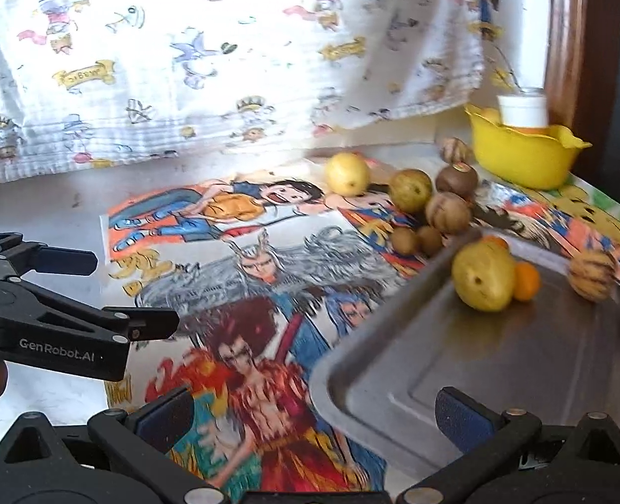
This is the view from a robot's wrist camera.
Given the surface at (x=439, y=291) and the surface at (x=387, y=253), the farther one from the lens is the surface at (x=387, y=253).
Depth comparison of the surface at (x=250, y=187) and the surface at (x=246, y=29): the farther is the surface at (x=250, y=187).
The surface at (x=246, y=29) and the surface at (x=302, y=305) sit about 31.0 centimeters from each other.
